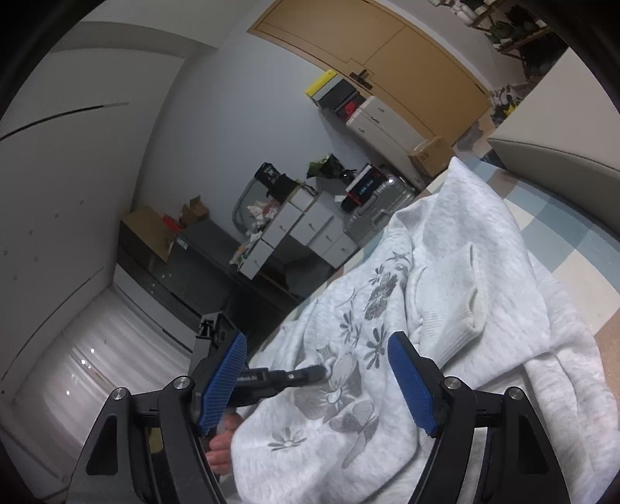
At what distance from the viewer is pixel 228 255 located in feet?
7.21

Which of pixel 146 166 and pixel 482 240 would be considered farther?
pixel 146 166

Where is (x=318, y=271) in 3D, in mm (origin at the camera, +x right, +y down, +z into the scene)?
(25, 30, 2043)

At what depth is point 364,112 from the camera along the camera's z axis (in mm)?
1225

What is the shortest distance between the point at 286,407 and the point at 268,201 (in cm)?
202.7

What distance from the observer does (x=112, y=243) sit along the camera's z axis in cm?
228.0

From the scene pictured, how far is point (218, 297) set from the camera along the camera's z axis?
226.4 cm

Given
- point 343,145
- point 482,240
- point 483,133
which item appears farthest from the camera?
point 343,145

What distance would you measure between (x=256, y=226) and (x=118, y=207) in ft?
6.18

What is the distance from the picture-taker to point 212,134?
6.236ft

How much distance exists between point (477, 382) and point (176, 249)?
2.42 m

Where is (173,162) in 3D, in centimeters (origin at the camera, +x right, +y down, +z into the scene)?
(-154.1, -114.5, 208.0)

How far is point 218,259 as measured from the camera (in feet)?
6.82

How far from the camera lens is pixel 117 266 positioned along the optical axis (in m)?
2.44

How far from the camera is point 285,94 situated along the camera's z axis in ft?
5.42

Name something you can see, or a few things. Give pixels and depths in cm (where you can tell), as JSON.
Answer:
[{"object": "sweatshirt", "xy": [484, 240], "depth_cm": 17.9}, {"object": "checked bed cover", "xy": [561, 240]}, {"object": "silver suitcase", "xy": [380, 202], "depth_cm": 128.7}, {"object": "cream padded panel", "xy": [561, 154]}, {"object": "bed stand white drawers", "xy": [310, 229], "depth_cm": 174.9}, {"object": "ribbed cuff", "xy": [465, 314], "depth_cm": 14.4}]

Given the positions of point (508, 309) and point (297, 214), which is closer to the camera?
point (508, 309)

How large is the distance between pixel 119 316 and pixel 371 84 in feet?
13.30
